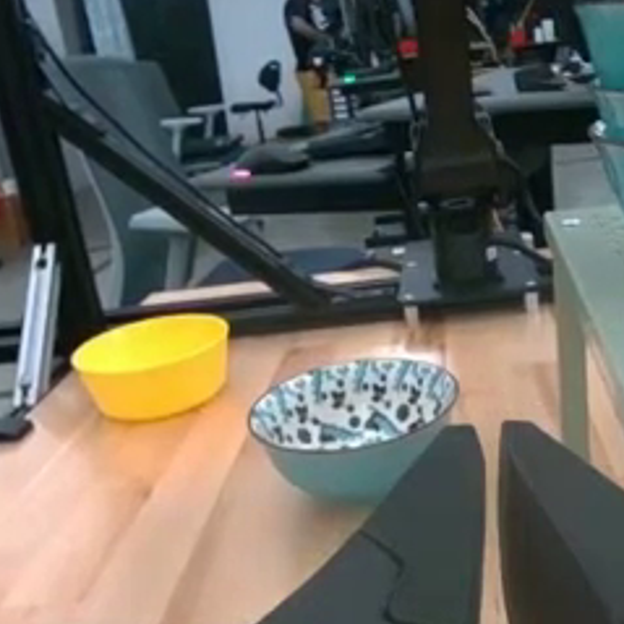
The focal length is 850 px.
I'd like to know the width of the yellow bowl near (137, 364).
Answer: 10.3 cm
Estimate the real-world distance between the patterned bowl near (345, 424) and the yellow bowl near (137, 364).
Answer: 23.4 cm
Which sits further from the lens, the patterned bowl near (345, 424) or the yellow bowl near (137, 364)?
Answer: the yellow bowl
